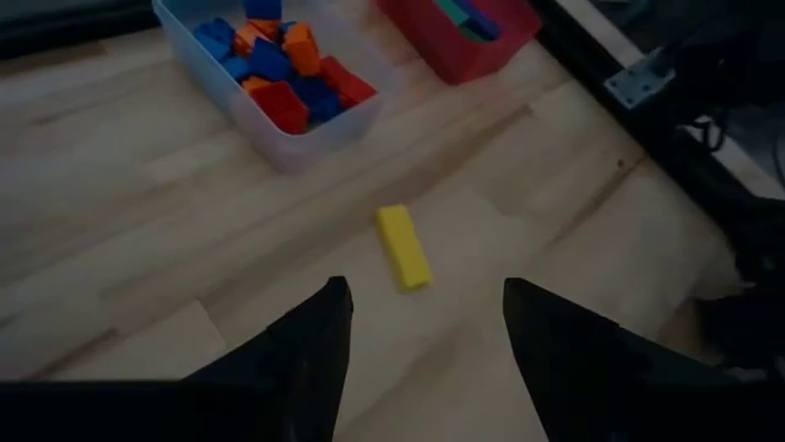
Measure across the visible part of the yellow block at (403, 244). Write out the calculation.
Actual size ≈ 7.3 cm
Edges: (387, 207), (421, 285)
Size in pixels = √((421 - 387)² + (285 - 207)²) = 85 px
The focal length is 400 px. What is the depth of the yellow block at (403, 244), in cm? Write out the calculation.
Distance from the camera = focal length · actual size / size in pixels = 400 · 7.3 / 85 = 34.4 cm
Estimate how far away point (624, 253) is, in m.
0.432
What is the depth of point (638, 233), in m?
0.452
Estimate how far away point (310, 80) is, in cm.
36.0
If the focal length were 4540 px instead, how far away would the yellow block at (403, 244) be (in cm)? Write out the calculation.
Distance from the camera = focal length · actual size / size in pixels = 4540 · 7.3 / 85 = 389.9 cm
